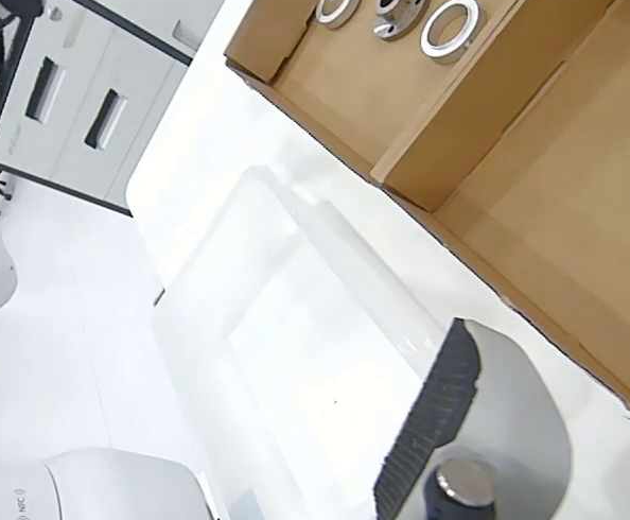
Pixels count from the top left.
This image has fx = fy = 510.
What's the z-distance of the point at (242, 162) from the camera?
1) 221.4cm
2) 120.7cm
3) 35.8cm
4) 65.8cm
4) 65.8cm
Which would the camera see as farther away: the point at (170, 345) or the point at (44, 178)?
1) the point at (170, 345)
2) the point at (44, 178)
2) the point at (44, 178)
From this vantage point, how far off is the point at (416, 317)?
1) 41.6cm
2) 139.4cm
3) 76.2cm
4) 255.1cm
1) 41.6cm
How far away from the viewer does the point at (29, 473) sit?
1) 11.6cm
2) 45.5cm
3) 23.0cm
4) 90.1cm
2) 45.5cm
Say the depth of the point at (510, 371).
1) 62.5cm
2) 33.0cm
3) 17.4cm
4) 9.2cm
4) 9.2cm
